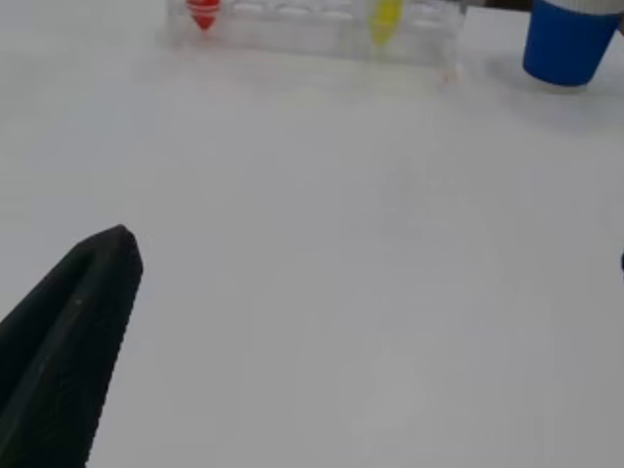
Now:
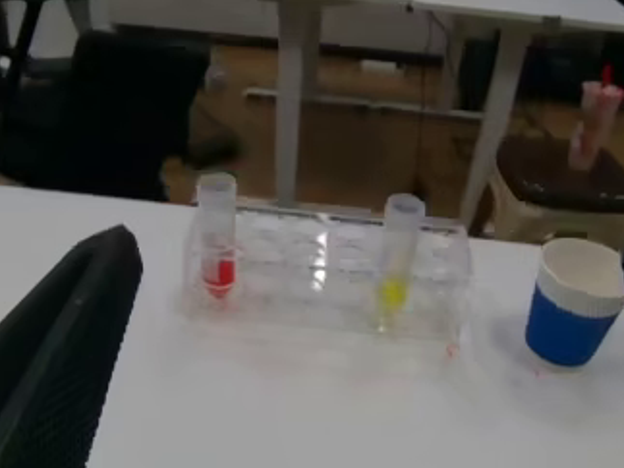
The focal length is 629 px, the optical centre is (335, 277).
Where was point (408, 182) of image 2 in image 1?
hidden
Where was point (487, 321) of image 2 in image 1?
[482, 58]
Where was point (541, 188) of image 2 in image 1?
hidden
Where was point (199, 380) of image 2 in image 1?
[188, 88]
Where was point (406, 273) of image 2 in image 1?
out of view
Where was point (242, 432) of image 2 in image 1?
[235, 124]
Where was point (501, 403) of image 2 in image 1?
[501, 112]
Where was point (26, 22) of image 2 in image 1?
out of view
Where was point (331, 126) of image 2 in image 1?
hidden
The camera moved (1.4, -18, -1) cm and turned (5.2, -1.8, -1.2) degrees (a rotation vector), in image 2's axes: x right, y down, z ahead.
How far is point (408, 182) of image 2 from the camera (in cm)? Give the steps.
In image 1: hidden, so can't triangulate
Depth by eye ≈ 228.1 cm
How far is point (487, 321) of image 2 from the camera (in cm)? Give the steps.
In image 1: (482, 58)
Lens distortion: small
Corrected for the turn = (482, 58) rotated by (-5.2, 1.8, 1.2) degrees = (503, 122)
Shift in y = 122 - 321 = -199 px
Pixels from centre = 122 - 277 = -155 px
Depth = (focal length * move down - pixels from centre * move ahead) / shift = (629 * (-18) - (-155) * (-1)) / (-199) = (-11322 - 155) / (-199) = -11477 / (-199) = 57.7 cm
